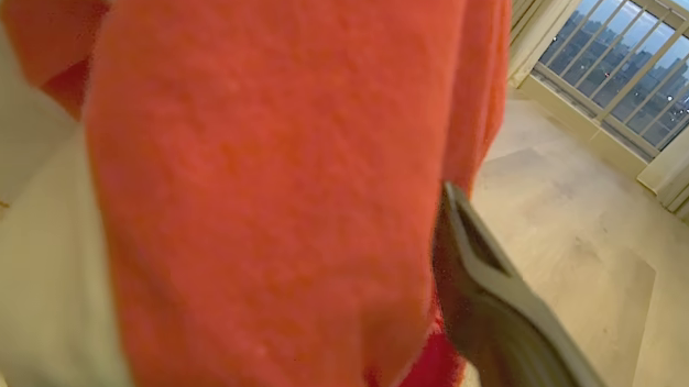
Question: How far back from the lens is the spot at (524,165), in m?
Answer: About 2.35 m.

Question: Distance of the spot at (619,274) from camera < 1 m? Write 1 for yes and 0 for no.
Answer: 0

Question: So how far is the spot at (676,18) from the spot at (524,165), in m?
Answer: About 1.90 m.

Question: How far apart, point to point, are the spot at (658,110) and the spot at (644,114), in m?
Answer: About 0.08 m.

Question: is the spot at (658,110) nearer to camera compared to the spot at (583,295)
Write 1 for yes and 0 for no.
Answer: 0

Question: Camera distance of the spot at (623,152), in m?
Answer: About 3.44 m.

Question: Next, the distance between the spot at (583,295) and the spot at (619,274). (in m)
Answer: About 0.39 m.

